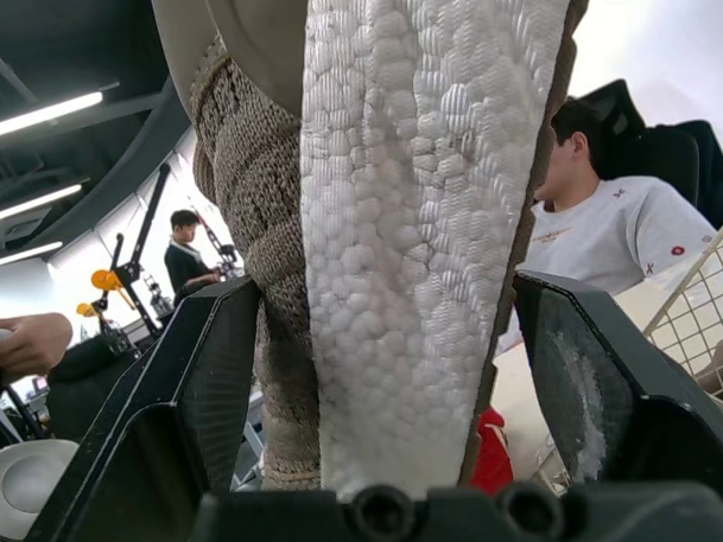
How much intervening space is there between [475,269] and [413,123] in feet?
0.087

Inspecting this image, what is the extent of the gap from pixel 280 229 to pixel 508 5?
0.054 m

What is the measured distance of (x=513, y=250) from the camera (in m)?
0.080

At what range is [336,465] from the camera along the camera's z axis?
0.094 m

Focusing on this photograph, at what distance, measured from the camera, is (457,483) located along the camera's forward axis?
0.094 metres

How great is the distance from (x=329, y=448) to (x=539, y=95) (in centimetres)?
7.6

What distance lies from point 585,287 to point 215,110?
0.265ft

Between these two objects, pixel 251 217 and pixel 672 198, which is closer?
pixel 251 217

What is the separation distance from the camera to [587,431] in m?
0.071

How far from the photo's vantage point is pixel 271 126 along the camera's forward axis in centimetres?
9.0

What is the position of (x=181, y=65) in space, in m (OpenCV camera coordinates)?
(-0.040, -0.046, 0.101)

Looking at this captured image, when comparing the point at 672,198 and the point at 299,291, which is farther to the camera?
the point at 672,198

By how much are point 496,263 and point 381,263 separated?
0.065 ft

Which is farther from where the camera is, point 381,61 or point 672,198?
point 672,198

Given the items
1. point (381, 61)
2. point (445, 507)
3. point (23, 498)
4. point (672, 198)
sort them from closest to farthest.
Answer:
point (445, 507), point (381, 61), point (23, 498), point (672, 198)

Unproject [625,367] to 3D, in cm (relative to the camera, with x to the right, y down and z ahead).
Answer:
(3.6, 1.3, 6.3)

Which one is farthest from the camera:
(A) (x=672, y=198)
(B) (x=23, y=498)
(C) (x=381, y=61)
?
(A) (x=672, y=198)

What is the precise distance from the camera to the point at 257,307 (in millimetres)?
92

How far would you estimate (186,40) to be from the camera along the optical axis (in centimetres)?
9.9

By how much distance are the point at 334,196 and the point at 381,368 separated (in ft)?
0.107

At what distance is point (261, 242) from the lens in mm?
94

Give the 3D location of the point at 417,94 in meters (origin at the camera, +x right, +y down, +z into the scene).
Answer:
(0.009, -0.029, 0.075)

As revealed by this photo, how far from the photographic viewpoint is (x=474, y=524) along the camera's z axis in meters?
0.050
